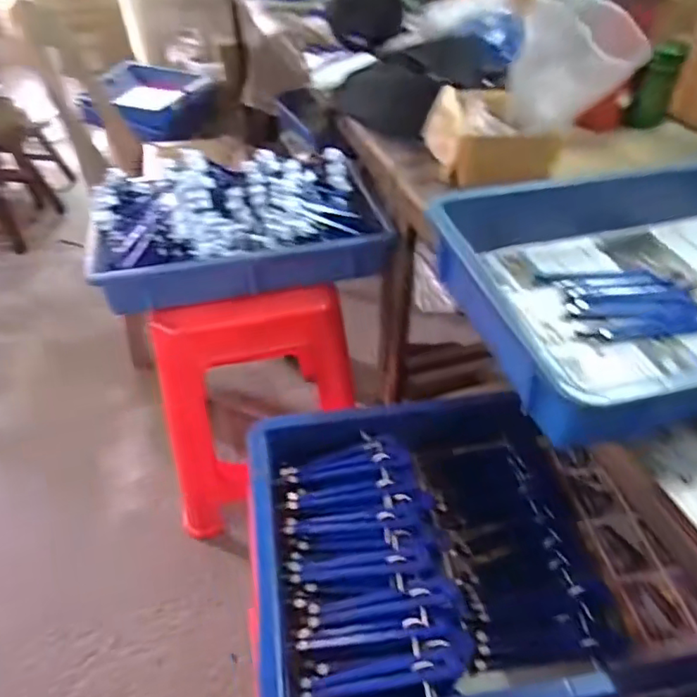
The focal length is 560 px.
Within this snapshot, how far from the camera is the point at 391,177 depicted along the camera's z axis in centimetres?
81.6

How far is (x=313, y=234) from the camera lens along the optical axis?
32.44 inches

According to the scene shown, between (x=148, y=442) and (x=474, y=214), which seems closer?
(x=474, y=214)

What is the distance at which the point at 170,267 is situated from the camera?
0.789 m

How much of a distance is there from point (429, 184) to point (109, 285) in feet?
1.531

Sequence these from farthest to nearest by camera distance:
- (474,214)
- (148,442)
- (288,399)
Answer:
(288,399)
(148,442)
(474,214)

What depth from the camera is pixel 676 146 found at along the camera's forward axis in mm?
863

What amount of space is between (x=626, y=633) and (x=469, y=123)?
2.021ft

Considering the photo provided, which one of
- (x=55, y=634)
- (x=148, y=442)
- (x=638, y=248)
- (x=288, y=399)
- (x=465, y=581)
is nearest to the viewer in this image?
(x=465, y=581)

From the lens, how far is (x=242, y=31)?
234.7 centimetres

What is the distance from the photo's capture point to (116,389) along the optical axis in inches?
50.57

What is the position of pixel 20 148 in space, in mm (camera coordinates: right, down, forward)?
(-1220, -743, 2090)

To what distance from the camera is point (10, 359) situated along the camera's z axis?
1.311 meters

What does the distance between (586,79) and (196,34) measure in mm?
2239

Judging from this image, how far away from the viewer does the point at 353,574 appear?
0.461m

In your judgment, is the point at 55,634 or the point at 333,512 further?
the point at 55,634

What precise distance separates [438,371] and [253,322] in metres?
0.384

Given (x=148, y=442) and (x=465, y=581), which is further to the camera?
(x=148, y=442)

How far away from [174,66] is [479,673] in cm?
263.7

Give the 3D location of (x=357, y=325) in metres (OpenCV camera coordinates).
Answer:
(0.018, -0.048, 1.176)

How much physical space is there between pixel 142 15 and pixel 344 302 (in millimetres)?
1962

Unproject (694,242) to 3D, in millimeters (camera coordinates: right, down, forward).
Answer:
(397, -121, 642)

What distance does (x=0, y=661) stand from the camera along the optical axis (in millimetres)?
924
